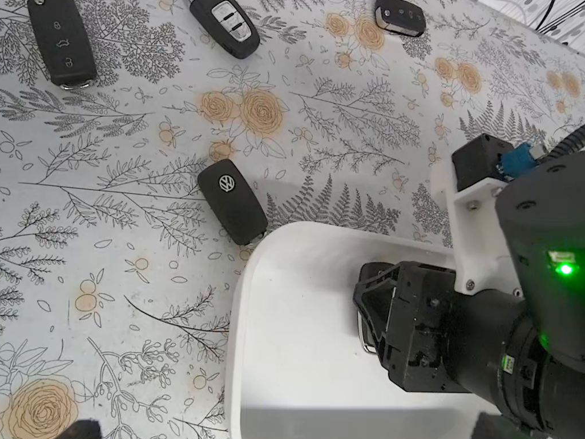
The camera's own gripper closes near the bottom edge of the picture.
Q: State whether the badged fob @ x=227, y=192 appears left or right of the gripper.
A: left
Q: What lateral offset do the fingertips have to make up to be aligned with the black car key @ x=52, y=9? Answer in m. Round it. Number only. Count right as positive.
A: -0.17
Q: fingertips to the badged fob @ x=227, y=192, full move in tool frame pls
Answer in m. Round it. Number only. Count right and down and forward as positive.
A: -0.04, 0.03, 0.22
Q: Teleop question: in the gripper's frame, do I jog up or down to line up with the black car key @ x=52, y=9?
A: up
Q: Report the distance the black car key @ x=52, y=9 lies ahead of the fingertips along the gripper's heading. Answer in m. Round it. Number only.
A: 0.25
